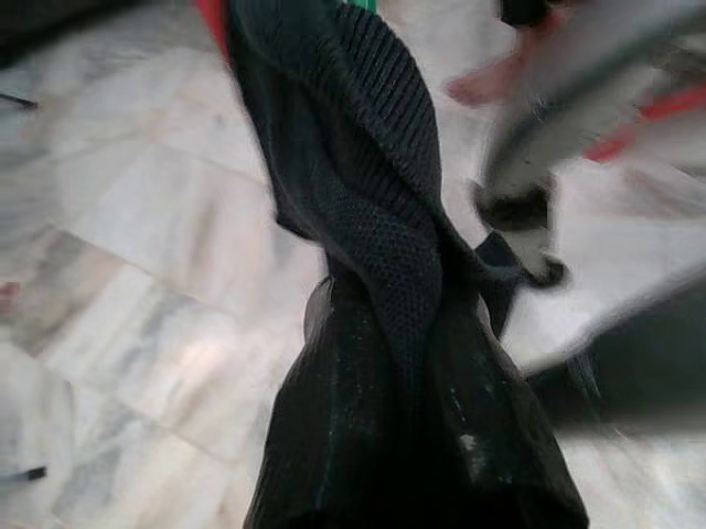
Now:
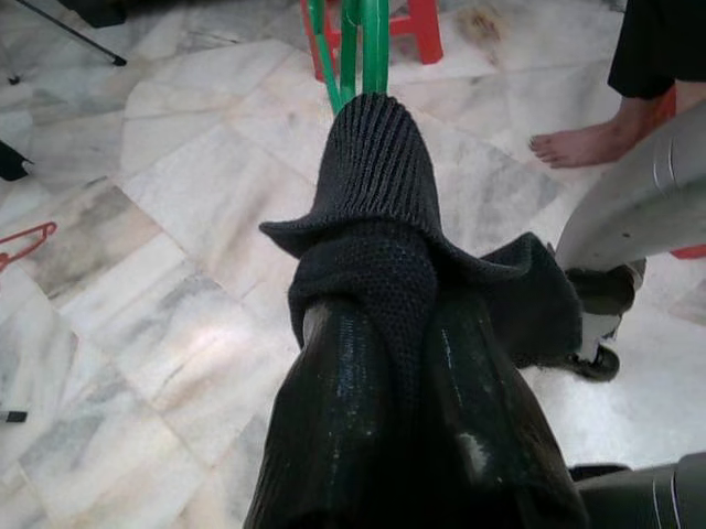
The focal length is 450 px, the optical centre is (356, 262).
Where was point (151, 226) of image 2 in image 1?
[112, 260]
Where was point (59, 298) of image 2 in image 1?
[42, 352]
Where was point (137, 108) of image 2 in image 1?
[62, 148]
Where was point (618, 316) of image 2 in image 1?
[546, 229]
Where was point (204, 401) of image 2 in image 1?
[211, 407]
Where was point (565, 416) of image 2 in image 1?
[533, 327]
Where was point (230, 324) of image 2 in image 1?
[214, 331]
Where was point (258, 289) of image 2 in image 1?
[232, 291]
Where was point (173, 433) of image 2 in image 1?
[190, 443]
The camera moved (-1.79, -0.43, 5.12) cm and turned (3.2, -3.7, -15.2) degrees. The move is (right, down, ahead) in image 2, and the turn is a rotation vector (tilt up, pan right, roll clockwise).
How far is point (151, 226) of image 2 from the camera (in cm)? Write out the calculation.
In image 1: (112, 260)
Lens distortion: small
Corrected for the turn = (112, 260) rotated by (-3.2, 3.7, 15.2) degrees = (154, 227)
Parallax in x = 154 - 151 = 3 px, too small to triangulate
Depth by eye ≈ 107.5 cm
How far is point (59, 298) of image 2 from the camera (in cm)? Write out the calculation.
In image 1: (42, 352)
Lens distortion: small
Corrected for the turn = (42, 352) rotated by (-3.2, 3.7, 15.2) degrees = (66, 294)
Parallax in x = 66 - 59 = 7 px, too small to triangulate
Depth by eye ≈ 104.6 cm
